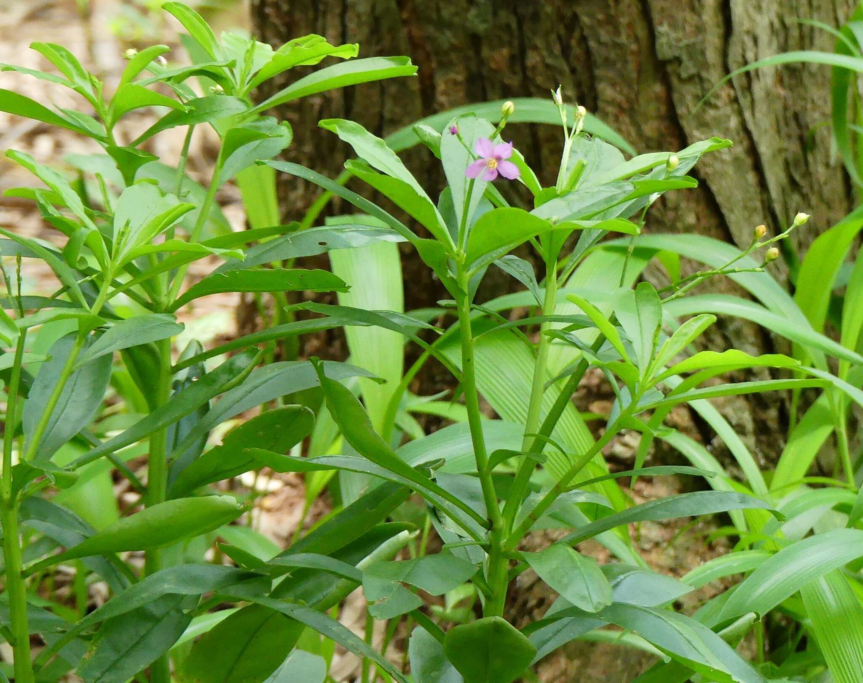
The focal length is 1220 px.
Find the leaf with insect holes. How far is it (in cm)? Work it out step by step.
Pixel: (262, 282)
Opposite edges: (171, 306), (340, 279)
Size in the image = sqrt((340 - 171)**2 + (306 - 279)**2) = 171 px
Real size ~ 6.7 cm
Distance from the camera = focal length * real size / size in the image = 1220 * 6.7 / 171 = 47.8 cm
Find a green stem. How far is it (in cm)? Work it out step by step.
Pixel: (481, 456)
Opposite edges: (458, 265), (499, 614)
Size in the image = sqrt((499 - 458)**2 + (614 - 265)**2) = 351 px
Real size ~ 13.3 cm
Distance from the camera = focal length * real size / size in the image = 1220 * 13.3 / 351 = 46.2 cm
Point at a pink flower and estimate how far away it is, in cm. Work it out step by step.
Pixel: (493, 160)
Opposite edges: (474, 161), (518, 167)
Size in the image = sqrt((518 - 474)**2 + (167 - 161)**2) = 44 px
Real size ~ 1.6 cm
Distance from the camera = focal length * real size / size in the image = 1220 * 1.6 / 44 = 44.4 cm
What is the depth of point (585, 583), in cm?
42.4
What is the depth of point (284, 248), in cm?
50.2
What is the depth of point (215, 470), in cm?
51.4
